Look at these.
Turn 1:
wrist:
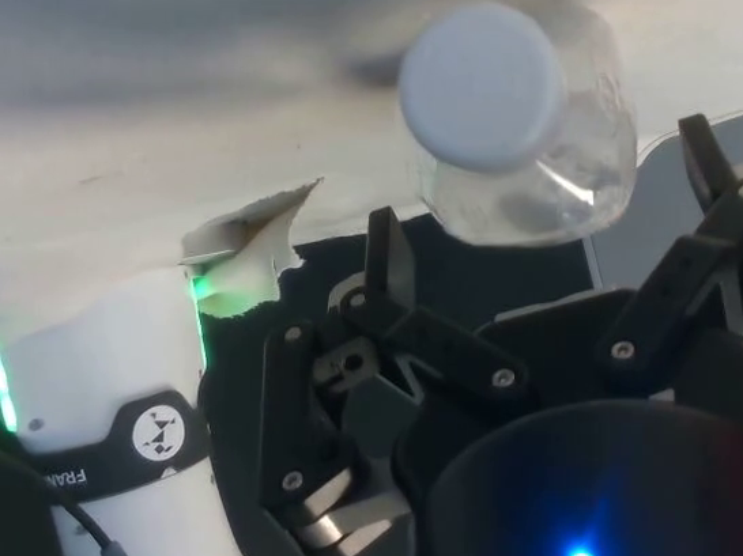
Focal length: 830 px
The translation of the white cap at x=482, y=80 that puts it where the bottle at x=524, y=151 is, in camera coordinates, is 0.8 cm right, 1.4 cm down and 0.1 cm forward.
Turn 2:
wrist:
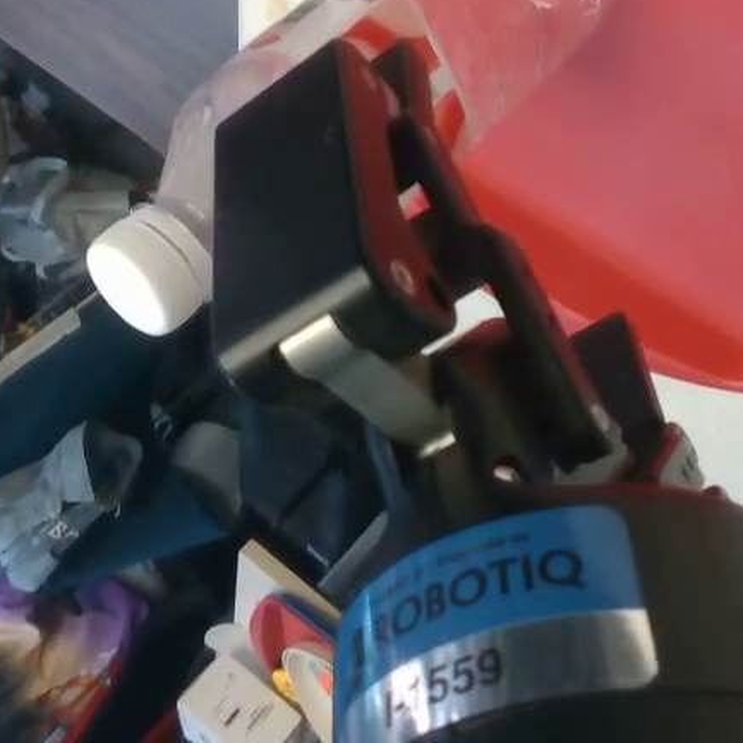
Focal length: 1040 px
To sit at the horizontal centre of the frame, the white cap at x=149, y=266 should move right.
